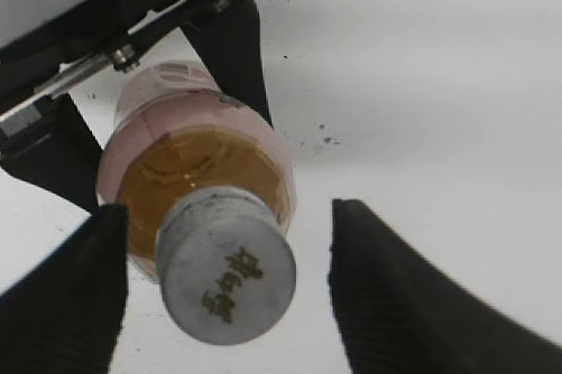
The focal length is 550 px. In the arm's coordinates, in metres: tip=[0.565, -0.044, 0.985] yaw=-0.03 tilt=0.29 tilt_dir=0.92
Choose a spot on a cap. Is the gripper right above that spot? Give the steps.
Cap: pixel (227, 269)
Going straight down, the gripper lands at: (233, 244)
Error right in the picture ≈ -0.004 m
Error up in the picture ≈ 0.001 m
Picture right, in the arm's axes = (cos(yaw), sin(yaw)) = (cos(-0.03), sin(-0.03)) = (1.000, -0.030)
Picture up, in the arm's axes = (-sin(yaw), cos(yaw)) = (0.030, 1.000)
Move = error right × picture right + error up × picture up = -0.004 × (1.000, -0.030) + 0.001 × (0.030, 1.000) = (-0.004, 0.001) m
Goal = tip + move = (0.565, -0.044) + (-0.004, 0.001) = (0.561, -0.043) m
Length of the move = √((-0.004)² + 0.001²) = 0.004 m
Lined up (within 0.02 m)? 0.004 < 0.02, so yes
